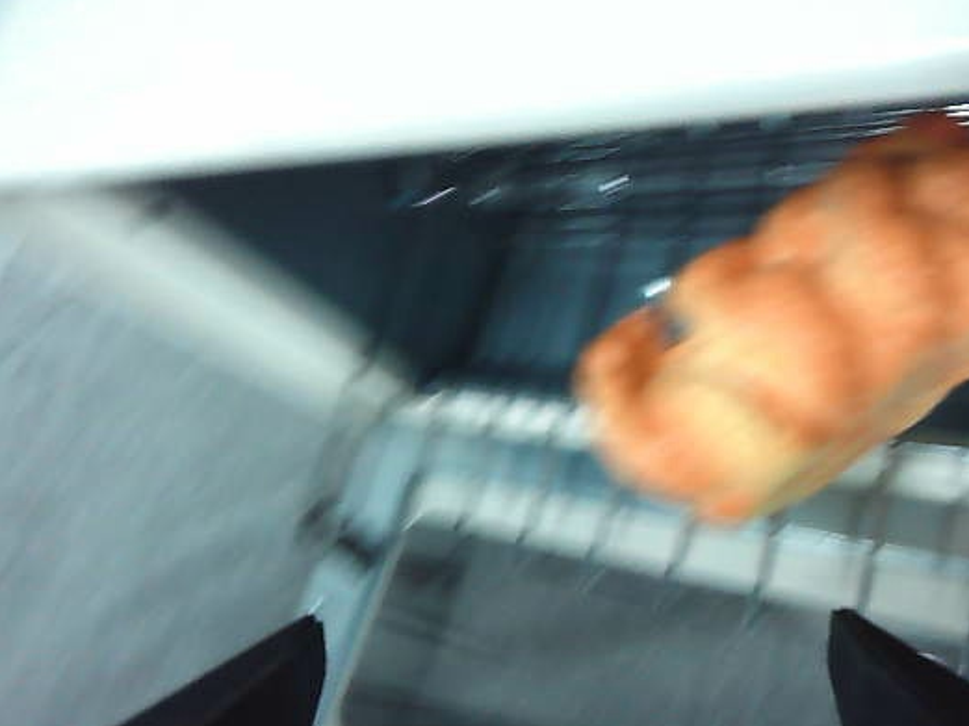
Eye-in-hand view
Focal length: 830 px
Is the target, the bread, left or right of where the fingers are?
Relative to the gripper, the bread is on the right.
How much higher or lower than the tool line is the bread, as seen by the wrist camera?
For the arm to point straight at the bread, its up/down shift in the gripper's own frame is 3.6 cm up.
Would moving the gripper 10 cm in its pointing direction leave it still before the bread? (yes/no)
No.
